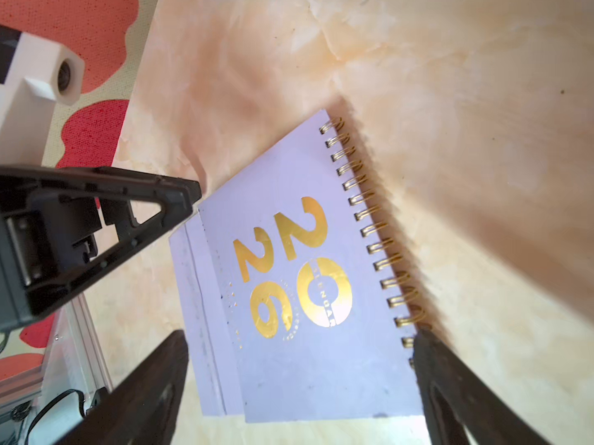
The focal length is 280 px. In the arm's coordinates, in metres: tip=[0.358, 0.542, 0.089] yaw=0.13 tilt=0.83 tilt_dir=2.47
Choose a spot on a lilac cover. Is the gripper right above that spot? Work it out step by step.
Lilac cover: at (307, 369)
Where the gripper would land: (371, 305)
Error right in the picture ~ -0.041 m
Error up in the picture ~ -0.043 m
Picture right, in the arm's axes = (cos(yaw), sin(yaw)) = (cos(0.13), sin(0.13)) = (0.992, 0.130)
Picture up, in the arm's axes = (-sin(yaw), cos(yaw)) = (-0.130, 0.992)
Move = error right * picture right + error up * picture up = -0.041 * (0.992, 0.130) + (-0.043) * (-0.130, 0.992) = (-0.035, -0.048) m
New position = tip + move = (0.358, 0.542) + (-0.035, -0.048) = (0.323, 0.494) m
Distance to move = sqrt((-0.035)**2 + (-0.048)**2) = 0.059 m
Lined up (within 0.02 m)? 0.059 >= 0.02, so no
